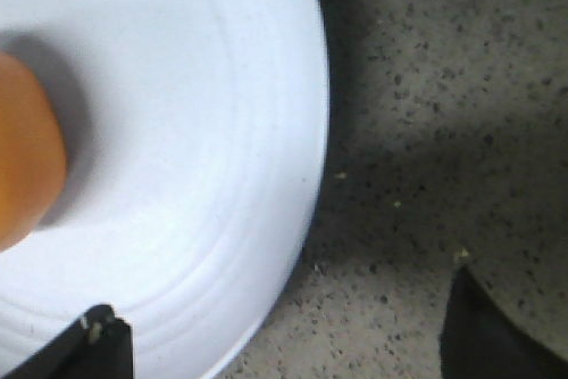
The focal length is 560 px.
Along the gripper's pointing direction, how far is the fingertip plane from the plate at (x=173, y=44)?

10.5 centimetres

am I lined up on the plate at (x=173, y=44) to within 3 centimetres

No

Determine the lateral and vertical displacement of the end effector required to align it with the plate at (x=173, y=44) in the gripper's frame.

Left: 3.8 centimetres / up: 4.9 centimetres

